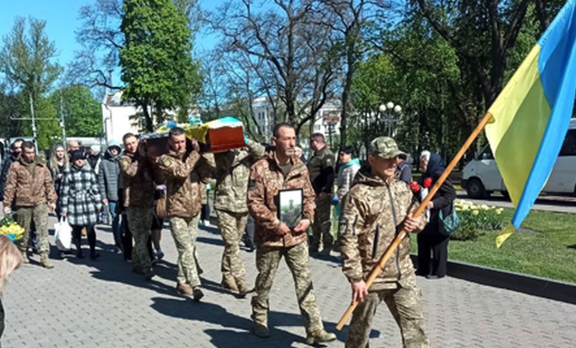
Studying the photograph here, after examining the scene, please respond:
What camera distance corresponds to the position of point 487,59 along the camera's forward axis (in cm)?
3169

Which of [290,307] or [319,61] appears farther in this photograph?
[319,61]

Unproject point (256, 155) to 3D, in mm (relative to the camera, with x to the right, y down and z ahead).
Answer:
(-398, -231, 7590)

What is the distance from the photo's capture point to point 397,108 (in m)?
38.0

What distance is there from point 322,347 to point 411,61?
2544cm

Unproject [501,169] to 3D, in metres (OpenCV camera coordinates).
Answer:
(1.55, -0.03, 4.50)

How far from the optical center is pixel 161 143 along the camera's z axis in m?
8.15

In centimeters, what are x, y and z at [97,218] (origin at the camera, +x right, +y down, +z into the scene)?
(-312, 72, 989)

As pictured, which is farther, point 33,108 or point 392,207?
point 33,108

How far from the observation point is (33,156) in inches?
371

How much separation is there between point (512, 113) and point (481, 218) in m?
8.11

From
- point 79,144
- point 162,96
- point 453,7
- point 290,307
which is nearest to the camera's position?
point 290,307

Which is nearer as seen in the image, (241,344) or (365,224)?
(365,224)

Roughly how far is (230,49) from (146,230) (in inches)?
1127

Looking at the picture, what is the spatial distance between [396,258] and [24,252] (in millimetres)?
7413

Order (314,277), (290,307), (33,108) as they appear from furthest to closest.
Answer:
1. (33,108)
2. (314,277)
3. (290,307)

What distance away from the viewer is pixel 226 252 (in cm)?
753

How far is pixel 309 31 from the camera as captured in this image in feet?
121

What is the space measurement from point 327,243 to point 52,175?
18.1ft

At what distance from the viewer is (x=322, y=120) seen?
204ft

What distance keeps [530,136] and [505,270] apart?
3896mm

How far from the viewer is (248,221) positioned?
10510 mm

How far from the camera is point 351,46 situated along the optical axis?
29816mm
